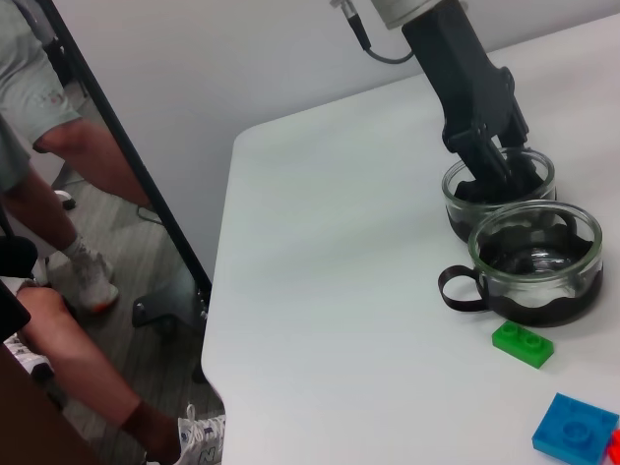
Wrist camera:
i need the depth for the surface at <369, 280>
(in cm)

44.7 cm

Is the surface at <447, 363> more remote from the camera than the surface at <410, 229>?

No

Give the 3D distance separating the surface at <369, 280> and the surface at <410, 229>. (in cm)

6.2 cm

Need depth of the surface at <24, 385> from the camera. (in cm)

87.3 cm

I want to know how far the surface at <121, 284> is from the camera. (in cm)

190.7 cm

